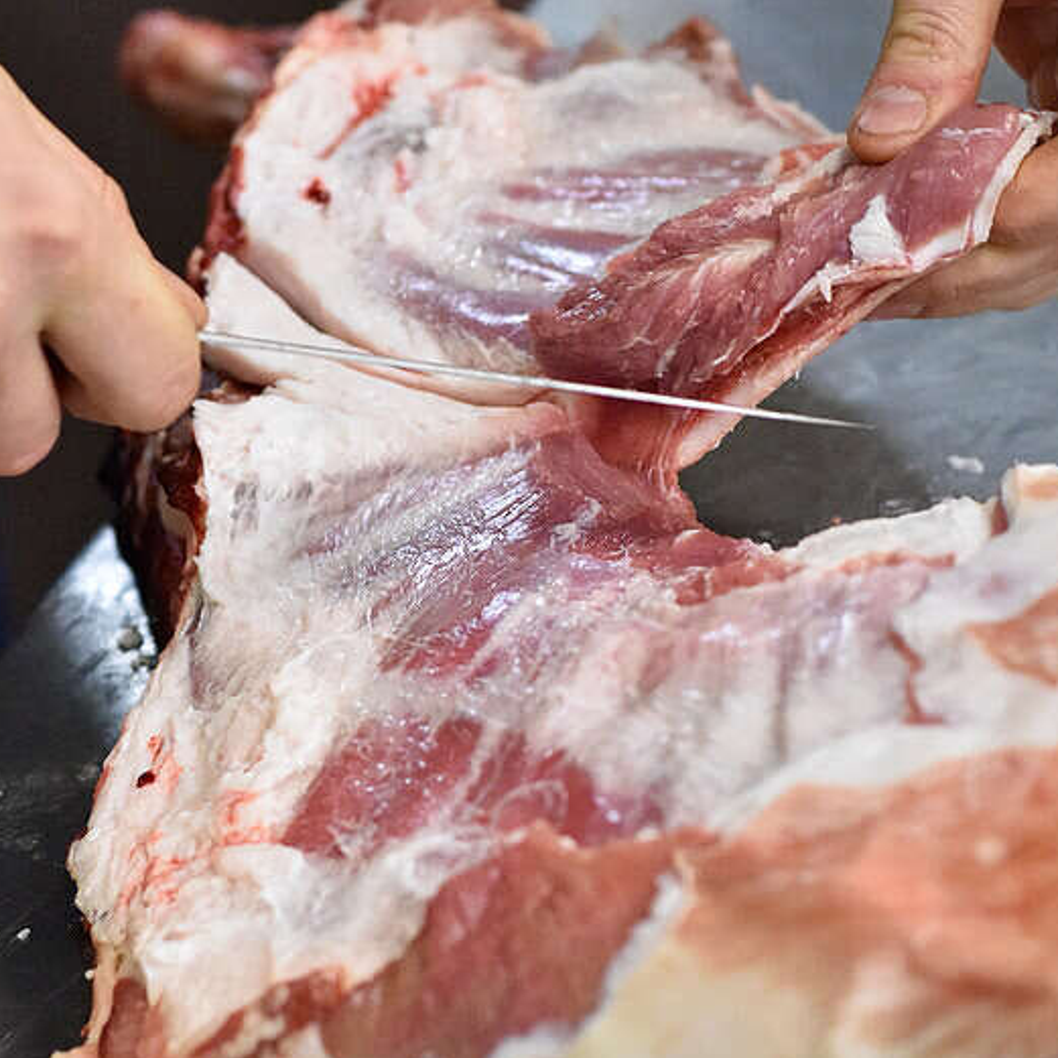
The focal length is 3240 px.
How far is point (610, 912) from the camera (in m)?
0.70
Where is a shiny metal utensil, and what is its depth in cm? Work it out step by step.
Position in the image: (516, 382)
Opposite edges: (202, 336), (864, 429)
Apparent size = sqrt((864 - 202)**2 + (429 - 336)**2) = 669 px
Physical size ~ 18.0 cm
Depth = focal length * physical size / apparent size = 3240 * 18.0 / 669 = 87.2 cm
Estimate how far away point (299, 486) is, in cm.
85.6
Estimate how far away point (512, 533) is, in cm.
82.9
